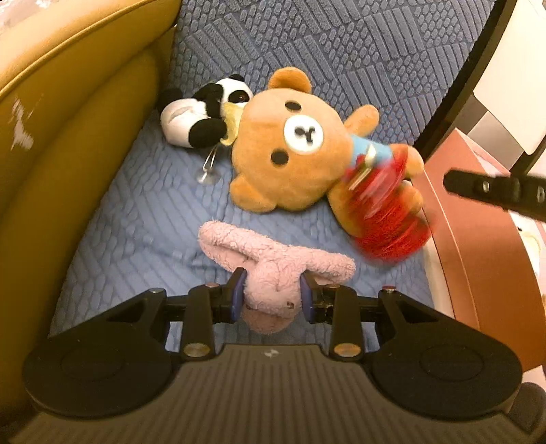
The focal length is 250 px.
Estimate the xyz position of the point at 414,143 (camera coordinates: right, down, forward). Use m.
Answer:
(0.218, -0.125, 0.347)

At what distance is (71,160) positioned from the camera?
0.136 m

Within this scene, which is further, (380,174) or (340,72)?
(340,72)

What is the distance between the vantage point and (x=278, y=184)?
22.6 cm

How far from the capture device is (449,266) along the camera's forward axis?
0.947 feet

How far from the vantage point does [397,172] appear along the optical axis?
21.6 centimetres

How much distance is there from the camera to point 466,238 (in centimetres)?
27.3

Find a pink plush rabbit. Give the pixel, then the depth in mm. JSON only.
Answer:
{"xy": [273, 270], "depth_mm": 138}

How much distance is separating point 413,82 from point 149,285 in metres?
0.366

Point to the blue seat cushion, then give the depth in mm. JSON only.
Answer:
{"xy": [137, 219], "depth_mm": 198}

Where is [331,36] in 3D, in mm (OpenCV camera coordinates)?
(63, -212, 228)

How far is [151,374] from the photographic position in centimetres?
4.9

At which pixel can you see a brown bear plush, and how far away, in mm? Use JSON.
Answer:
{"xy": [290, 150], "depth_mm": 214}

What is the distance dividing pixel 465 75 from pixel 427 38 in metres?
0.092

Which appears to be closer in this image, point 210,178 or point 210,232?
point 210,232

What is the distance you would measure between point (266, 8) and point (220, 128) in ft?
0.499

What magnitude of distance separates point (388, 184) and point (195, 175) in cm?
18.4

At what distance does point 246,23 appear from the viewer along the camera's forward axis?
0.221 meters

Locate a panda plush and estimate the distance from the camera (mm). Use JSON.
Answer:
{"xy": [201, 116], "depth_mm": 238}

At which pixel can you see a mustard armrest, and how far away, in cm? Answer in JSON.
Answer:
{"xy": [68, 137], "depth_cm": 12.3}

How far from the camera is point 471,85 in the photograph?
0.247 metres

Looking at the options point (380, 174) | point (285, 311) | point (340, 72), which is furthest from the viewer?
point (340, 72)
